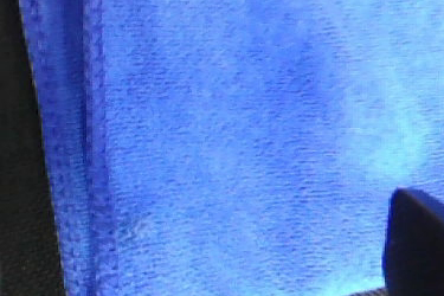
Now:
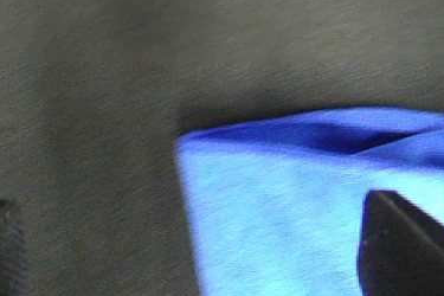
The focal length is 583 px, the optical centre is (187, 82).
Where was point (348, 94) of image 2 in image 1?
out of view
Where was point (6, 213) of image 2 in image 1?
on the gripper
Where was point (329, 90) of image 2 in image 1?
out of view
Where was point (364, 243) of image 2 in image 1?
on the gripper
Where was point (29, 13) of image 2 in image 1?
out of view
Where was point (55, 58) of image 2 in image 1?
out of view
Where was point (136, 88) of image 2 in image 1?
out of view
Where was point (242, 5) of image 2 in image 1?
out of view
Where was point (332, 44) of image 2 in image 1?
out of view
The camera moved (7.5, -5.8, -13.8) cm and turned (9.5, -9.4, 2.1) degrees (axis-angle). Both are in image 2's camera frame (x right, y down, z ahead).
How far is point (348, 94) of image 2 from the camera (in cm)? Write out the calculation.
Match in image 1: out of view, so can't triangulate
Depth by eye ≈ 31.9 cm
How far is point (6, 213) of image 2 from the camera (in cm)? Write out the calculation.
Match in image 1: it moves with the camera, so can't triangulate
Depth by eye ≈ 10.7 cm
